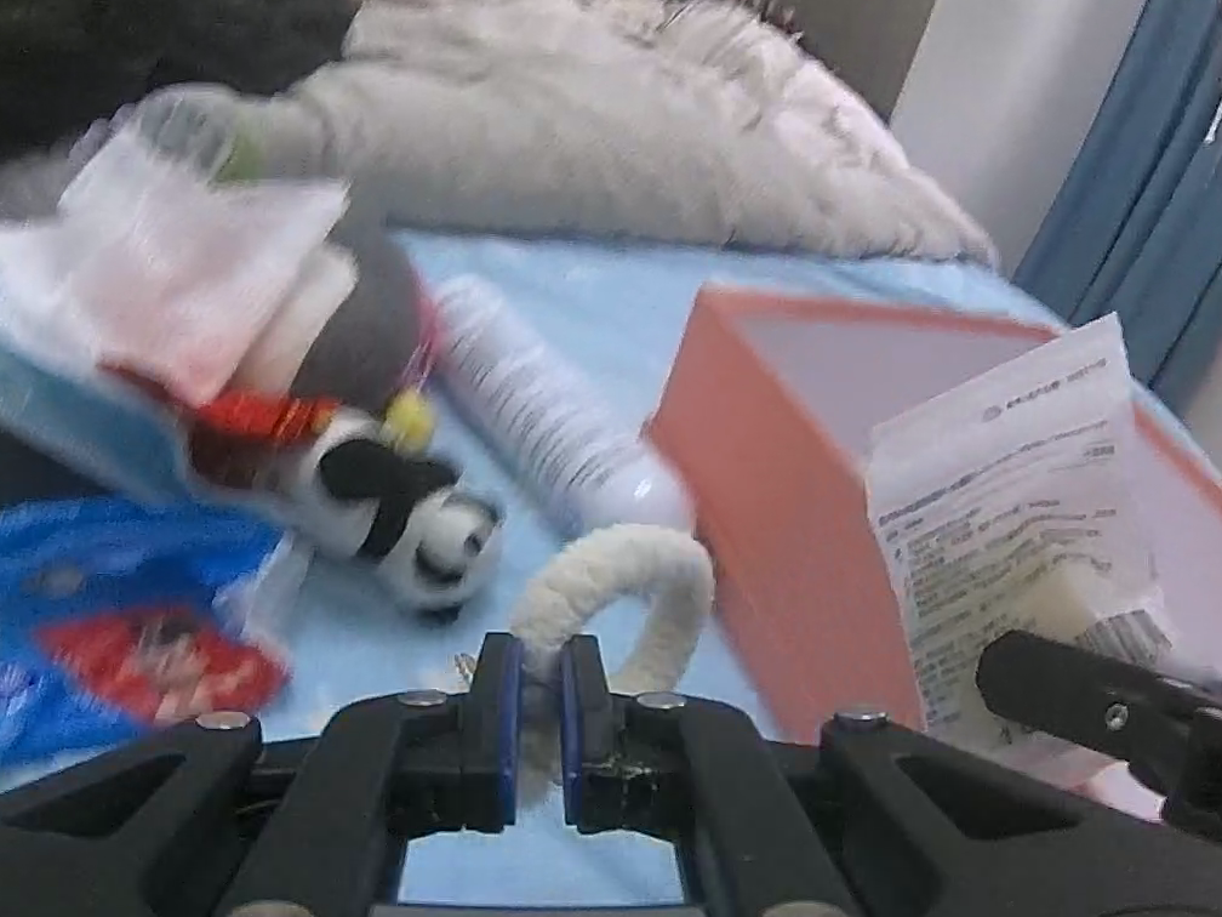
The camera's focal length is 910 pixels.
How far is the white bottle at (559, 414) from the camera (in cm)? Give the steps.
Real size ≈ 5.8 cm
Edges: (511, 461), (590, 385)
Size in the image = √((590 − 511)² + (461 − 385)²) = 110 px
Depth = focal length × real size / size in the image = 910 × 5.8 / 110 = 48.0 cm
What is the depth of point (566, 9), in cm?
104.3
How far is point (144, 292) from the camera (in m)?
0.351
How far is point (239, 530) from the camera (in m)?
0.343
